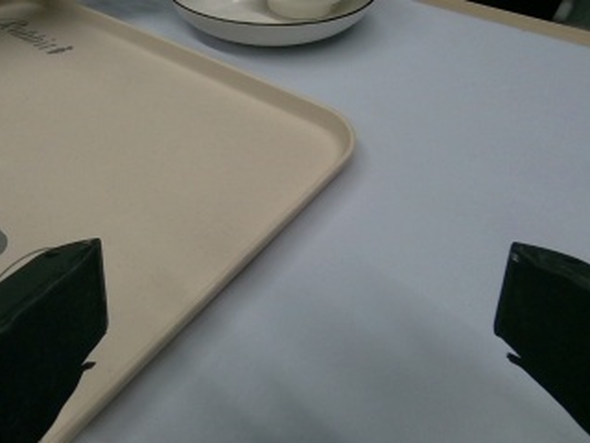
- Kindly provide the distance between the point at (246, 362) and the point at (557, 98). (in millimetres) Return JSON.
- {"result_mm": 275}
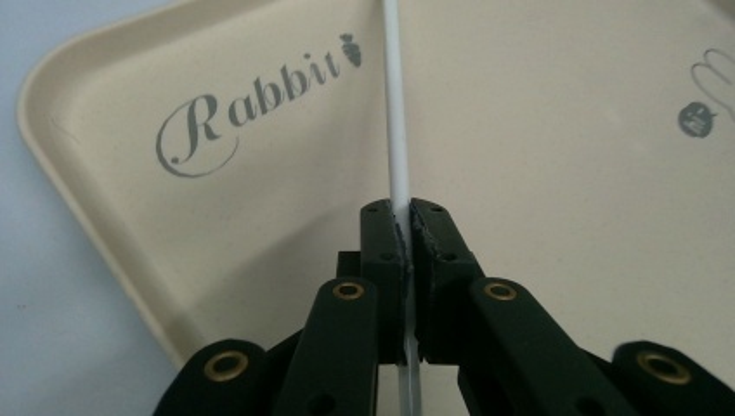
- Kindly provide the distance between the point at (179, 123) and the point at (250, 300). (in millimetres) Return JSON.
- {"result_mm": 76}
